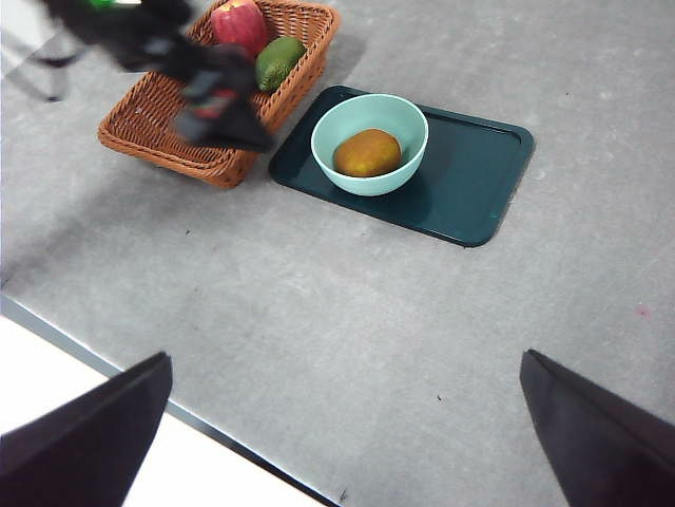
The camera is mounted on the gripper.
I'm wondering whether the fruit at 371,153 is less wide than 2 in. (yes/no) No.
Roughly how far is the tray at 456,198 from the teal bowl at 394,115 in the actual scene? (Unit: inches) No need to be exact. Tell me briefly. ~4 in
